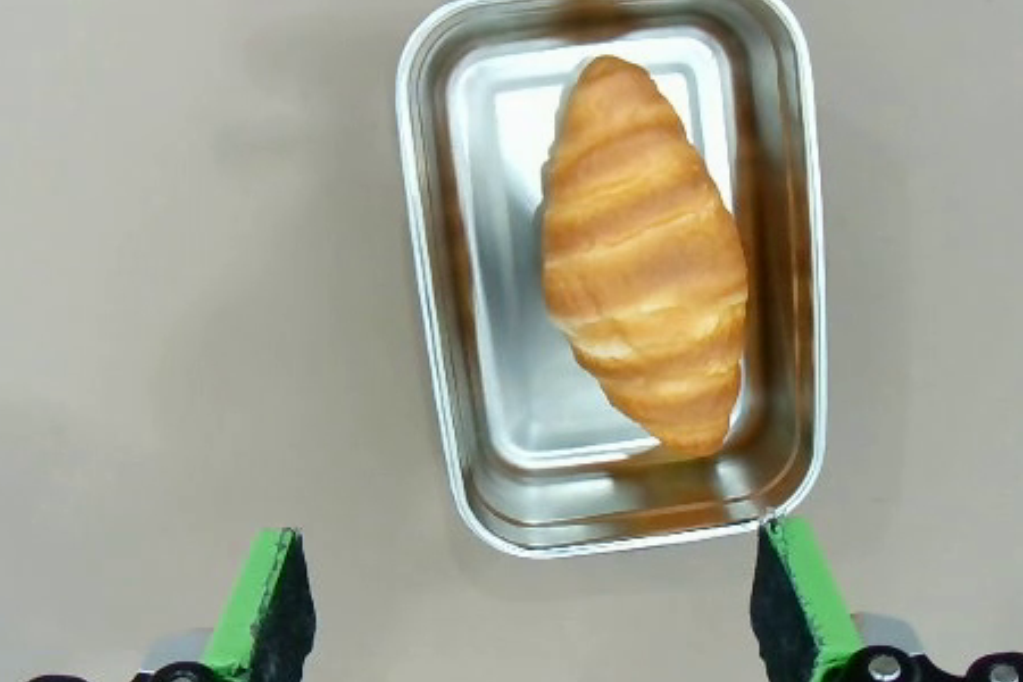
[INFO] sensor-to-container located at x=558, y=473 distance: 0.325 metres.
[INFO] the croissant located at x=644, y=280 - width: 0.066 metres.
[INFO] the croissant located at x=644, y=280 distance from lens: 0.258 metres.
